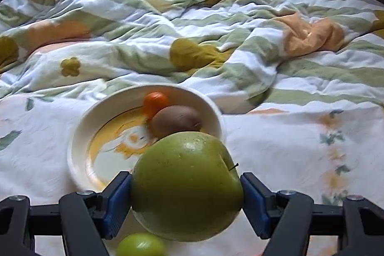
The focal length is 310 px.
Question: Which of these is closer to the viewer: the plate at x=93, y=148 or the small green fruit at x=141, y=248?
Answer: The small green fruit.

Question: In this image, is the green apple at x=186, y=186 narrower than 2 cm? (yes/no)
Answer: No.

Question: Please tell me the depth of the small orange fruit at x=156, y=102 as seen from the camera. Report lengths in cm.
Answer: 41 cm.

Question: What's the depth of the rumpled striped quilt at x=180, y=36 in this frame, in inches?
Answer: 34 in.

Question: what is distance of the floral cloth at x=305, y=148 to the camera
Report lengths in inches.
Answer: 14 in.

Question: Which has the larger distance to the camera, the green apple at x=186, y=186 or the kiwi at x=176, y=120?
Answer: The kiwi.

